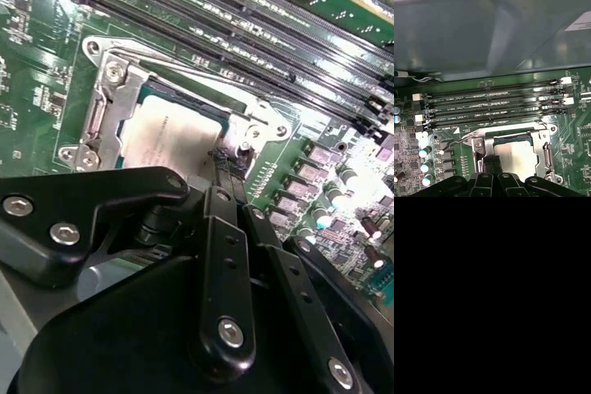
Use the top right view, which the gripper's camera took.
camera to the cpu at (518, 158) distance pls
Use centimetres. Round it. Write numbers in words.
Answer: Seventeen centimetres.
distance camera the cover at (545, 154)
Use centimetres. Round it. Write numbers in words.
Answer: Seventeen centimetres.
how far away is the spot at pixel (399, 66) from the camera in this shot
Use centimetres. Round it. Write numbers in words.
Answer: Eleven centimetres.
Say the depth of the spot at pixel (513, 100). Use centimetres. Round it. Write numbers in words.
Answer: Eighteen centimetres.
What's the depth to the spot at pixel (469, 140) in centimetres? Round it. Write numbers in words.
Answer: Seventeen centimetres.
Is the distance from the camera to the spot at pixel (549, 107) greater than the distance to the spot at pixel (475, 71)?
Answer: Yes.
